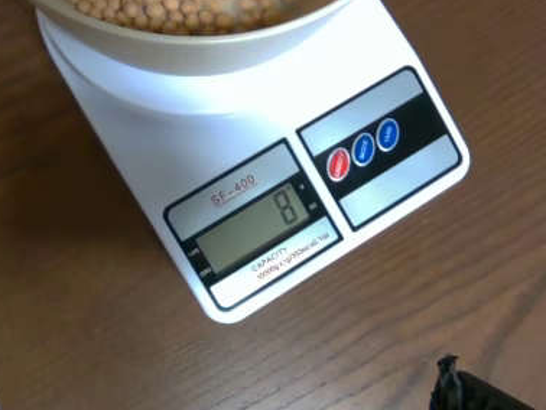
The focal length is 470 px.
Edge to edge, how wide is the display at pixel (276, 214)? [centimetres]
1.8 cm

